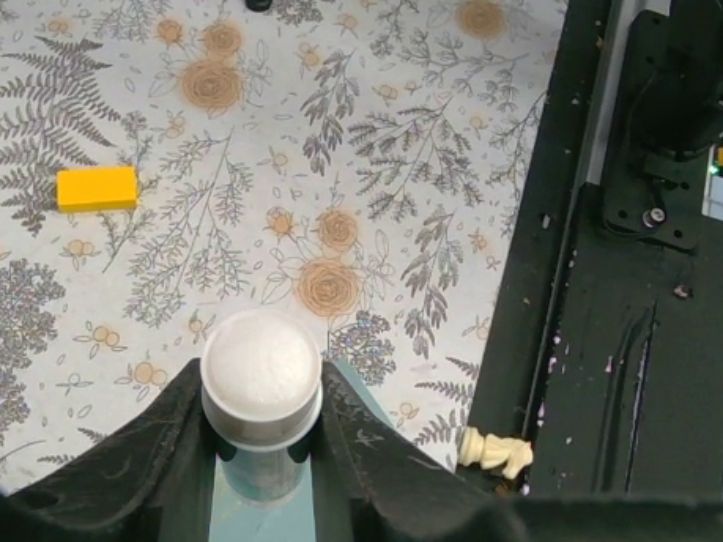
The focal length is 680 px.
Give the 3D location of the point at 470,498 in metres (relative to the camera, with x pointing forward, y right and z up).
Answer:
(0.077, 0.012, -0.026)

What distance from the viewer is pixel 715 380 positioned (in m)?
0.47

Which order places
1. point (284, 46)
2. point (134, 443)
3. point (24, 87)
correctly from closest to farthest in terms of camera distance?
point (134, 443) → point (24, 87) → point (284, 46)

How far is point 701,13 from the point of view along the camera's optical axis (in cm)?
42.6

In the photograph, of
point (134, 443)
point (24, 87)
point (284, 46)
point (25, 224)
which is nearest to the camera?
point (134, 443)

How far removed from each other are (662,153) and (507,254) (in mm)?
138

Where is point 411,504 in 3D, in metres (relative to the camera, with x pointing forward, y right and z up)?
(0.073, 0.005, -0.025)

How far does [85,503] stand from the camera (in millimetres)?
68

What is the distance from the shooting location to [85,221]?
1.390 feet

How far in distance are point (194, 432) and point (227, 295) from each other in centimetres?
33.1

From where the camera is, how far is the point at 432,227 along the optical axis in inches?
18.62

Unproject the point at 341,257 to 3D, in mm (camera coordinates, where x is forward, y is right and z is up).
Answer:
(451, -15, 9)

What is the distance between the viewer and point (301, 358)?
9.8 centimetres

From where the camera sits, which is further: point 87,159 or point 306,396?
point 87,159

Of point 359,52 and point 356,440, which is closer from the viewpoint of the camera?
point 356,440

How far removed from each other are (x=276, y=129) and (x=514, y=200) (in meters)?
0.17

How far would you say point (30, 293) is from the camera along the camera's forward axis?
39.9 cm

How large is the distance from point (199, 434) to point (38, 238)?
1.190 ft

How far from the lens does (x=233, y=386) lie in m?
0.09

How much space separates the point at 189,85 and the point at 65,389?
0.755ft

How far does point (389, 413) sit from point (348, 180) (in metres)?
0.16

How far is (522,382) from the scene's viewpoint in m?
0.45

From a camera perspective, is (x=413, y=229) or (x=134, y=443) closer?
(x=134, y=443)
